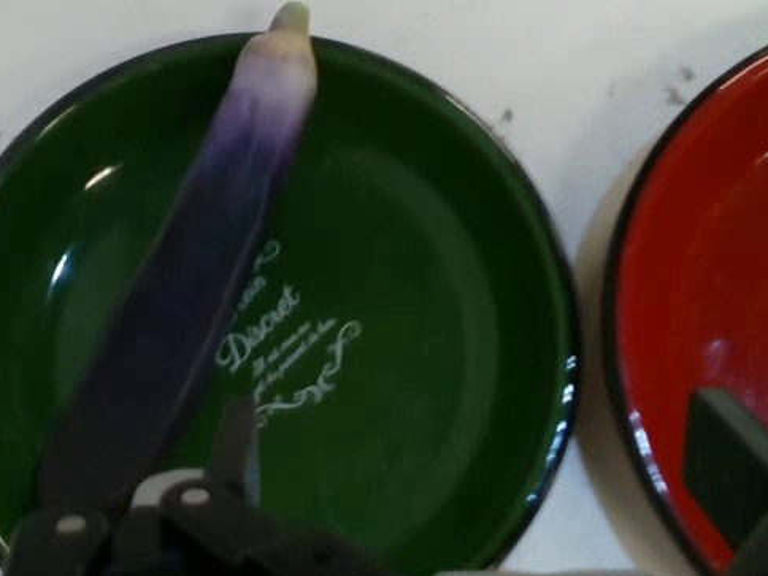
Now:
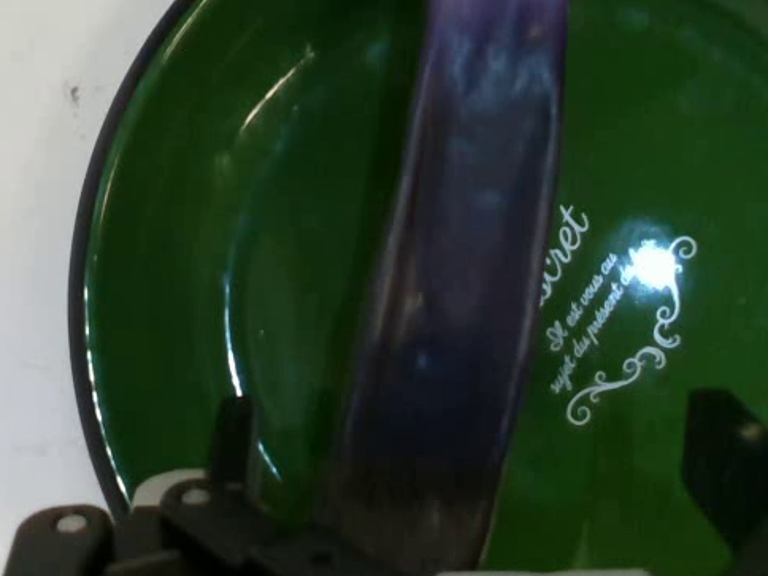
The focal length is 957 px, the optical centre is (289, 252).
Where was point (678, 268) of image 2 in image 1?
[345, 341]
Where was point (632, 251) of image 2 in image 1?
[320, 323]
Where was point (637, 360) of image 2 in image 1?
[303, 393]
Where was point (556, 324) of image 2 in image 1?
[260, 358]
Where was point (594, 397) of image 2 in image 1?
[270, 411]
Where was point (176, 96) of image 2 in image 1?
[54, 151]
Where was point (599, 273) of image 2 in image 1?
[296, 333]
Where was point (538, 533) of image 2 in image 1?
hidden
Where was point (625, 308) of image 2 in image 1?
[305, 358]
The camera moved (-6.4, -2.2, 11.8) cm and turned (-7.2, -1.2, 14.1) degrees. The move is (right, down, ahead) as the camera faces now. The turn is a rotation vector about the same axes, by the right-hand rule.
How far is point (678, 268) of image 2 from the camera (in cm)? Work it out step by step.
In image 1: (345, 341)
Lens distortion: small
Without the rotation = (345, 341) rotated by (7.2, 1.2, -14.1) degrees = (370, 203)
Parallax in x = 370 - 678 = -308 px
Pixels from centre = 370 - 289 = 81 px
Depth = (focal length * move right - pixels from centre * move ahead) / parallax = (957 * (-6.4) - 81 * 11.8) / (-308) = (-6124.8 - 955.8) / (-308) = -7080.6 / (-308) = 23.0 cm
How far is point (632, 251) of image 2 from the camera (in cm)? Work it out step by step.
In image 1: (320, 323)
Lens distortion: small
Without the rotation = (320, 323) rotated by (7.2, 1.2, -14.1) degrees = (341, 192)
Parallax in x = 341 - 632 = -291 px
Pixels from centre = 341 - 289 = 52 px
Depth = (focal length * move right - pixels from centre * move ahead) / parallax = (957 * (-6.4) - 52 * 11.8) / (-291) = (-6124.8 - 613.6) / (-291) = -6738.4 / (-291) = 23.2 cm
